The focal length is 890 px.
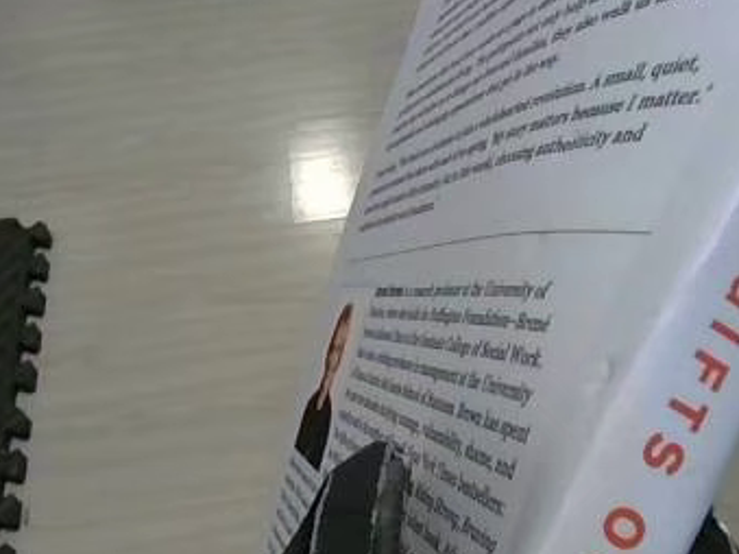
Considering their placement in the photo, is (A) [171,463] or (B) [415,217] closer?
(B) [415,217]

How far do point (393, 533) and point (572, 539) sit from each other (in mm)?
31

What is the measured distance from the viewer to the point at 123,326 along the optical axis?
1046 mm

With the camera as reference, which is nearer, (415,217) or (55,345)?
(415,217)

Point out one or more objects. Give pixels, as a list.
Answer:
- white book [633, 267]

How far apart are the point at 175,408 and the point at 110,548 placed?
0.16 m

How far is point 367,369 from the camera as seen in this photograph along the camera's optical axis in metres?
0.16

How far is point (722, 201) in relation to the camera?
0.07m

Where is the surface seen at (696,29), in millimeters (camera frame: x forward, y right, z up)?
(98, 35, 27)

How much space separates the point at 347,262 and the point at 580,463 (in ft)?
0.47

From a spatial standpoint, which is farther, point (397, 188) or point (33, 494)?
point (33, 494)

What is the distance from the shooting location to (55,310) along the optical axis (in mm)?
1075

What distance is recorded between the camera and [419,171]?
179 millimetres

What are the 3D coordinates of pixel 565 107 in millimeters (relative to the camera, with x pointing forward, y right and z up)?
(122, 27, 22)

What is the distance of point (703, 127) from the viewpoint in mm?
83

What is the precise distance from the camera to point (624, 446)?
67 mm

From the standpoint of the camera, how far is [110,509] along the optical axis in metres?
0.91
